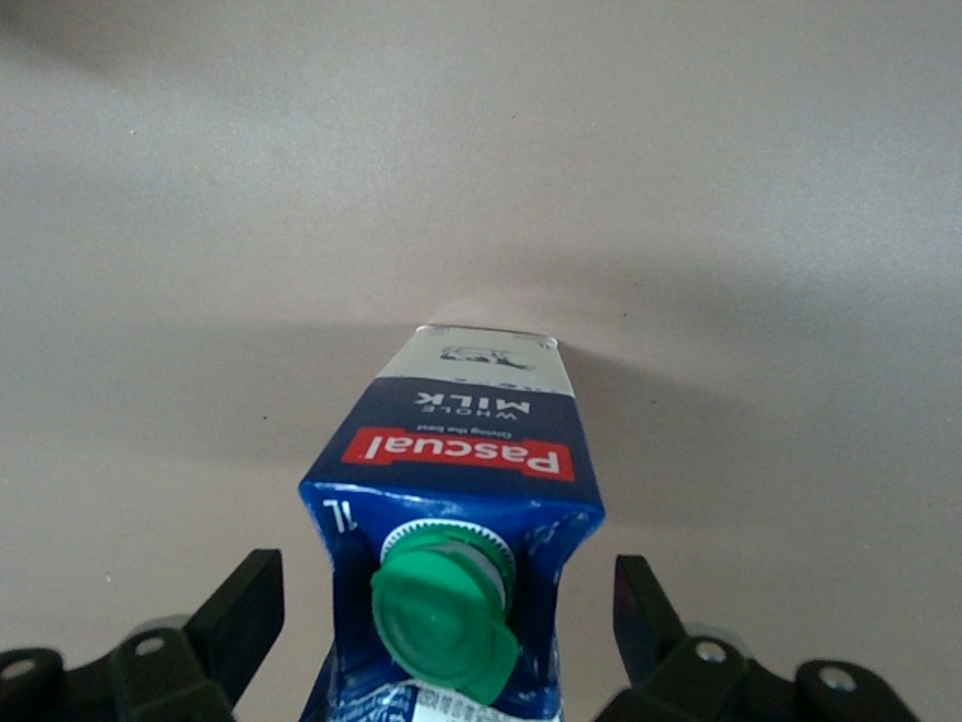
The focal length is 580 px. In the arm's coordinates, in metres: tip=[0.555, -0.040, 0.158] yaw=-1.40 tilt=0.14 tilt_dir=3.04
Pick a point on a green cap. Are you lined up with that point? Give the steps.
Green cap: at (442, 582)
Going straight down, the gripper lands at: (449, 587)
Error right in the image ≈ 0.004 m
Error up in the image ≈ 0.027 m
Image right, in the arm's axes = (cos(yaw), sin(yaw)) = (cos(-1.40), sin(-1.40)) = (0.170, -0.985)
Image up, in the arm's axes = (-sin(yaw), cos(yaw)) = (0.985, 0.170)
Move = error right * image right + error up * image up = 0.004 * (0.170, -0.985) + 0.027 * (0.985, 0.170) = (0.027, 0.001) m
Goal = tip + move = (0.555, -0.040) + (0.027, 0.001) = (0.582, -0.039) m
Distance to move = sqrt(0.027^2 + 0.001^2) = 0.027 m
Lined up (within 0.02 m)? 0.027 >= 0.02, so no
